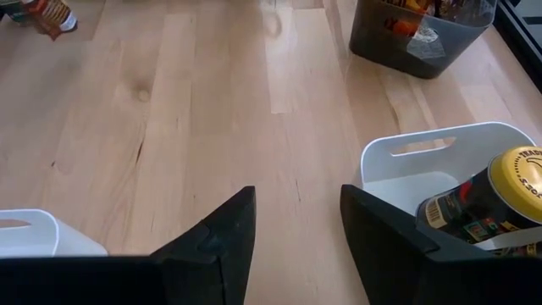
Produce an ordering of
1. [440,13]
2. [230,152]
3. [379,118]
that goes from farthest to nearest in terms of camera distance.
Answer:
[440,13], [379,118], [230,152]

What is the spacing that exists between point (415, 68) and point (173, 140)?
301 millimetres

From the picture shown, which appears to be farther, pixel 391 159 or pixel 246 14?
pixel 246 14

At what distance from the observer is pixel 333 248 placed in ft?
0.819

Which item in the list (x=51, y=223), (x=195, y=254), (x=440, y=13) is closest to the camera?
(x=195, y=254)

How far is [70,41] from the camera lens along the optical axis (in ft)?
1.228

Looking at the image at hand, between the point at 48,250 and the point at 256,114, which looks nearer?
the point at 48,250

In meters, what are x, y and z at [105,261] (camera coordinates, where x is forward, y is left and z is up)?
(0.035, 0.021, -0.014)

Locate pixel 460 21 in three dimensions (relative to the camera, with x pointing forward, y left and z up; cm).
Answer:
(33.6, -23.3, 16.1)

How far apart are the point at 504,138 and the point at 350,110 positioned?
5.73 inches

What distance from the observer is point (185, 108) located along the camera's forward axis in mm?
323

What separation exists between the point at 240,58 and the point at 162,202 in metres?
0.206

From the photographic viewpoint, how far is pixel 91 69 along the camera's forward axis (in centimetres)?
34.9

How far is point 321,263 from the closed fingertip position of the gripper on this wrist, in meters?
0.160

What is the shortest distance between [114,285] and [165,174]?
262mm

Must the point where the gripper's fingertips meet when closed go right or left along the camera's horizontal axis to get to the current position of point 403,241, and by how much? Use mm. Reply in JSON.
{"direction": "right", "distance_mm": 21}

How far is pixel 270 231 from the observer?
25.6 cm

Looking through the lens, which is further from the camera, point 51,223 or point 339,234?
point 339,234

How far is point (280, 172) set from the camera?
0.285 metres

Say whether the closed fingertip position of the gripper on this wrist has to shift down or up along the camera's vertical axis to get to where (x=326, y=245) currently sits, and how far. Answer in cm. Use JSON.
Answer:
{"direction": "down", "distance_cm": 6.6}

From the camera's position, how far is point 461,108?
0.326 meters

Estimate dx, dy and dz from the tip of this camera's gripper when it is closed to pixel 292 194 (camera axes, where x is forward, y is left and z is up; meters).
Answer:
(0.165, -0.011, -0.023)

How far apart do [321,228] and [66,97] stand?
0.332 metres

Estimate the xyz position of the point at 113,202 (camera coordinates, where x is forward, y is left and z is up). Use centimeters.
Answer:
(26.7, 15.4, -4.9)

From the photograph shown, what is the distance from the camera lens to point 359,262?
90 millimetres

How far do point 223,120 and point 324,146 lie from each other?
0.118m

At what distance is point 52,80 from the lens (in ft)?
1.115
